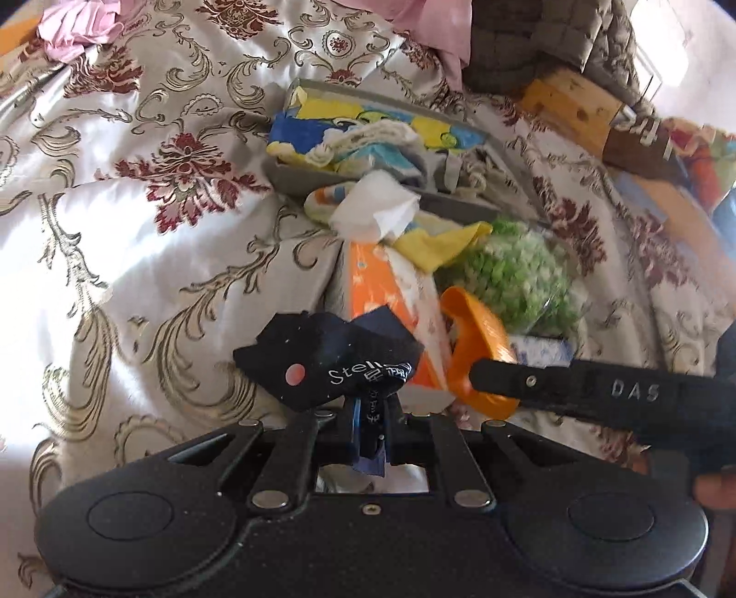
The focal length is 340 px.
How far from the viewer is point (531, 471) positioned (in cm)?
6.5

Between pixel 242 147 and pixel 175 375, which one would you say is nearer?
pixel 175 375

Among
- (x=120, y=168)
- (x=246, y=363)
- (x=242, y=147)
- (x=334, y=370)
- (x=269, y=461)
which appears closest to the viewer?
(x=269, y=461)

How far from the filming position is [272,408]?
0.188 m

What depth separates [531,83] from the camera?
618 millimetres

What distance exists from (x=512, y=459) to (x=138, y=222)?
0.248 metres

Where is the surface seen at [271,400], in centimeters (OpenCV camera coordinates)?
(-5.8, 4.8, 18.9)

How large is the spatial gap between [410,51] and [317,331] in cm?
66.2

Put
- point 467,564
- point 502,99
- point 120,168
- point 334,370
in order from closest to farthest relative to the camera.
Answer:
point 467,564
point 334,370
point 120,168
point 502,99

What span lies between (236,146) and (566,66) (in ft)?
2.450

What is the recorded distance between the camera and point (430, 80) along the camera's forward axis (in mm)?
557

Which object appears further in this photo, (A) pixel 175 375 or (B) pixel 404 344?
(A) pixel 175 375

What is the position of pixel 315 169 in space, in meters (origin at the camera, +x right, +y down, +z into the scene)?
(-0.055, -0.143, 0.310)

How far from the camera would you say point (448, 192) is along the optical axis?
388mm

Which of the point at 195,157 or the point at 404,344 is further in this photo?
the point at 195,157

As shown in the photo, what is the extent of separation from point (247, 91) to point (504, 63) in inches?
23.49

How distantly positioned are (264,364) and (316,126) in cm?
36.6

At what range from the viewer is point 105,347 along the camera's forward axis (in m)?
0.158

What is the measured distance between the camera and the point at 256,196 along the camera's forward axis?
0.932 feet

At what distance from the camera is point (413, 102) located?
53.2 centimetres

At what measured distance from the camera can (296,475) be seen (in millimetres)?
67

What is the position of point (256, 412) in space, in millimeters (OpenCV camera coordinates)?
(-66, 55, 184)

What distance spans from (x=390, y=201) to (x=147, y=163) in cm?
24.2
